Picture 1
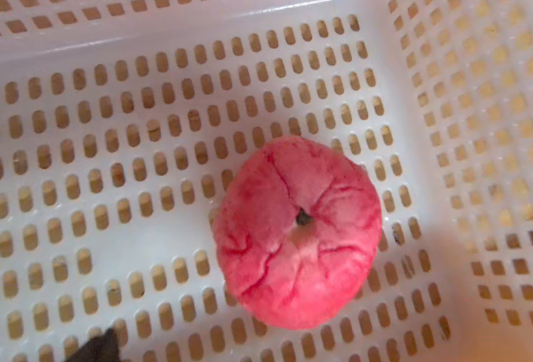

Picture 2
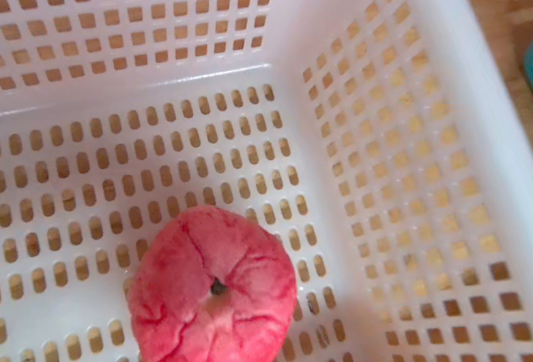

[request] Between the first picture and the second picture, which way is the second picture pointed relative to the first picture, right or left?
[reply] Right.
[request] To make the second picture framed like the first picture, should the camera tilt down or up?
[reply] Down.
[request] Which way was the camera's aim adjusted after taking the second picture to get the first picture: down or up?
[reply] Down.
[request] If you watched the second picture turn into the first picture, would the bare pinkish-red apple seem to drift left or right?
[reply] Right.
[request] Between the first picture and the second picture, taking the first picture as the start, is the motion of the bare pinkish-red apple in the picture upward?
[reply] No.
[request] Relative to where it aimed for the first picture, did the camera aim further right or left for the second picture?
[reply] Right.
